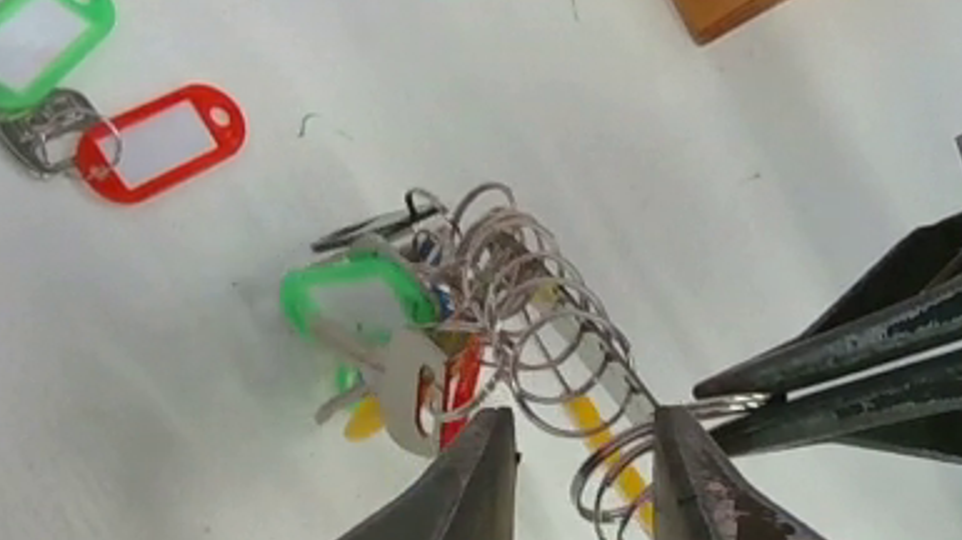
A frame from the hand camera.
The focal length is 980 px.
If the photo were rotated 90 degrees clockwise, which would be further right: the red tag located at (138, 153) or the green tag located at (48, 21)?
the green tag
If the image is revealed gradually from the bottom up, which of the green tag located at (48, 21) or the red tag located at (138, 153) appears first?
the red tag
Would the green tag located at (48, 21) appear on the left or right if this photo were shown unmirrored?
left
